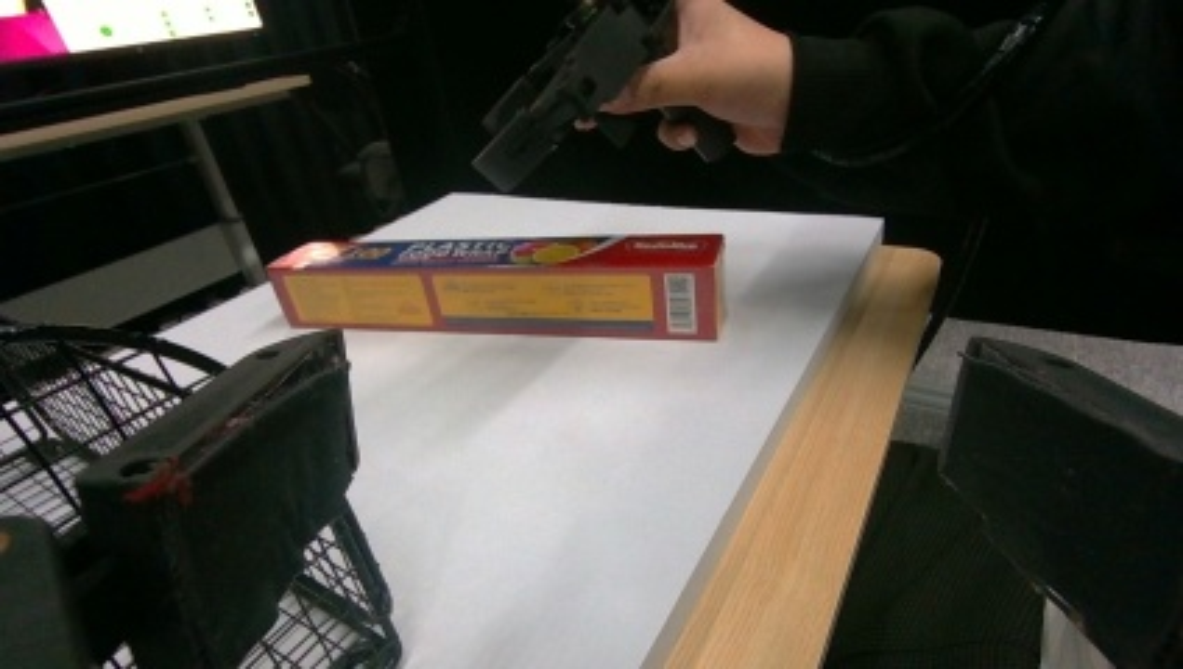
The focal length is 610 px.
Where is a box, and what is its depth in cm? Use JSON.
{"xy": [626, 285], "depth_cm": 38.4}
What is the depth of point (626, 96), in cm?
31.5
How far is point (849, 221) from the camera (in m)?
0.53
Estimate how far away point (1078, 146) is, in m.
0.31
